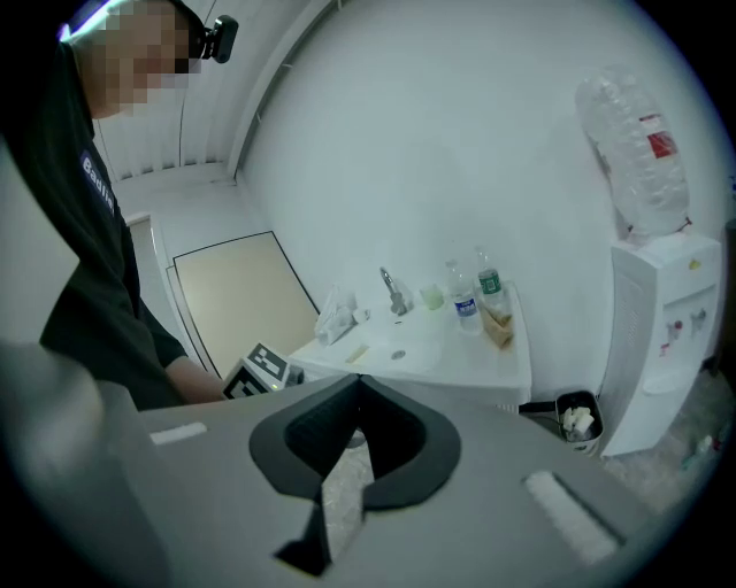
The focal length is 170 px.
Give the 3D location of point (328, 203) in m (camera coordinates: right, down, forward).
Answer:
(-0.227, -0.531, 1.000)

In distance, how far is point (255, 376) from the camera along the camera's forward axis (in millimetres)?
163

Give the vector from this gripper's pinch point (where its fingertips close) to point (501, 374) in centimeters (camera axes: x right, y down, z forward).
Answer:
(27.1, 11.2, 15.7)

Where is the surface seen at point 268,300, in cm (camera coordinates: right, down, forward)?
(-78.0, 8.8, 129.9)

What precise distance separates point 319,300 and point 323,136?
1.191 meters

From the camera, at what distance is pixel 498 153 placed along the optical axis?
0.431m

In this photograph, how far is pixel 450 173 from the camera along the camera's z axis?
22.32 inches

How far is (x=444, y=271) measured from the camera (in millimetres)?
729

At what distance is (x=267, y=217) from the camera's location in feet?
4.959

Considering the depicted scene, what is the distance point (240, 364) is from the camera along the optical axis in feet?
0.545

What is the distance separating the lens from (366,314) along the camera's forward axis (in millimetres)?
1083

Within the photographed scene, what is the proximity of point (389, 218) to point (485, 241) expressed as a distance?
1.452 feet

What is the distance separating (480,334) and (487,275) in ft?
0.670

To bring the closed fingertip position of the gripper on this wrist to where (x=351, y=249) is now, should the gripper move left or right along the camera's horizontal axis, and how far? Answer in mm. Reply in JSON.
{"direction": "left", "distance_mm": 75}

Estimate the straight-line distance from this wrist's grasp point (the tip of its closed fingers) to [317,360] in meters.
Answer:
0.760

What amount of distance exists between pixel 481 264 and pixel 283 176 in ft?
4.839

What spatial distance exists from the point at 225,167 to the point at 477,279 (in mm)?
2763

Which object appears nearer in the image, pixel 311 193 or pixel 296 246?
pixel 311 193

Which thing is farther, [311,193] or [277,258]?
[277,258]

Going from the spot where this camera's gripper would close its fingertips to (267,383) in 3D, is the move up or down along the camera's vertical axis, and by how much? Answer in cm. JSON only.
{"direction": "down", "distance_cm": 5.1}

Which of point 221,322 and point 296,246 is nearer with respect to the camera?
point 221,322

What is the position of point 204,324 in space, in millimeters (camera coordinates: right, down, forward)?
(-1129, 247, 950)

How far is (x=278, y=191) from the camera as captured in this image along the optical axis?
4.136 feet

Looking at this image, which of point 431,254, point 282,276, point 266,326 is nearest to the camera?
point 431,254

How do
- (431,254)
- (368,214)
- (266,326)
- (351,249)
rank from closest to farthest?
(431,254) < (368,214) < (351,249) < (266,326)

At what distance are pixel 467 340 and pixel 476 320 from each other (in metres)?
0.062

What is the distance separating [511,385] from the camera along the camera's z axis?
0.728ft
